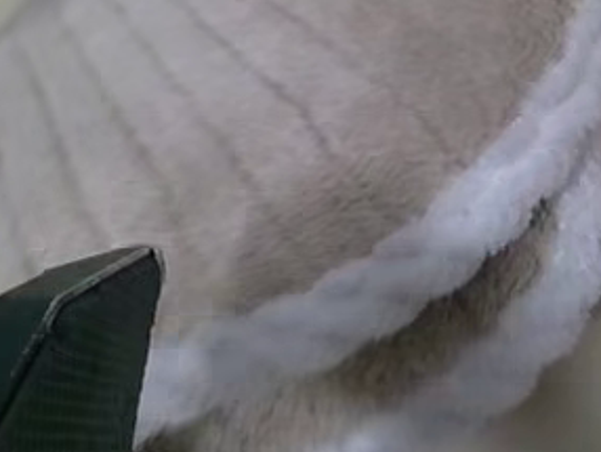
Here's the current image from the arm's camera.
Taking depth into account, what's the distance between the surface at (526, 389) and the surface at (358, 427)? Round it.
2 cm
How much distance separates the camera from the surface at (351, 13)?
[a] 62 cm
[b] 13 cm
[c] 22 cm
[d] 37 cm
[b]
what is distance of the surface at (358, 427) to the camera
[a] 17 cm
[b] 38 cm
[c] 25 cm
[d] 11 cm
[d]
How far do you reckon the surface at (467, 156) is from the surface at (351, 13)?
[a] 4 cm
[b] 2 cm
[a]
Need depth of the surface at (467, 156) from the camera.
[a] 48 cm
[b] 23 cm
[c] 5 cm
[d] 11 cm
[d]
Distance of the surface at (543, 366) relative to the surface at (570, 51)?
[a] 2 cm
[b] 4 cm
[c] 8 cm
[b]
